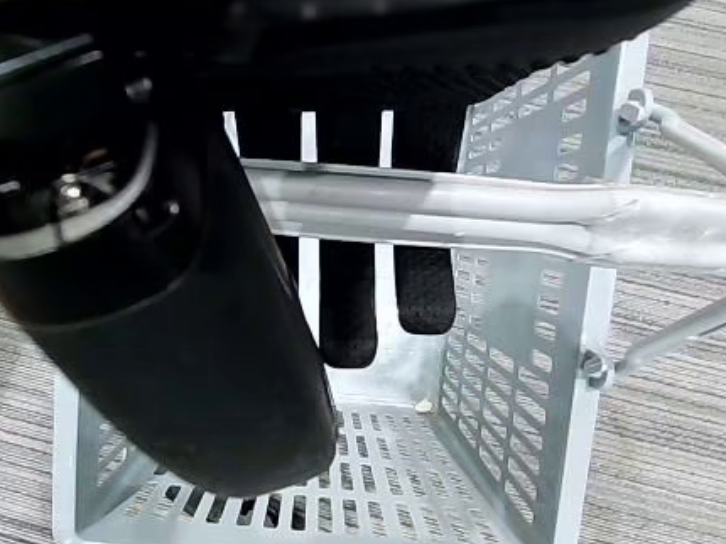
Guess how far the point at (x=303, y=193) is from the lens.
~3.7 inches.

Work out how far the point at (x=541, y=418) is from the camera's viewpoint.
~12.4 inches.

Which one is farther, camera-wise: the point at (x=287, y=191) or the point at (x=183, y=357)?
The point at (x=287, y=191).

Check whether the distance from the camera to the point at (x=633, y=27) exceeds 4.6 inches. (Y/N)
N.

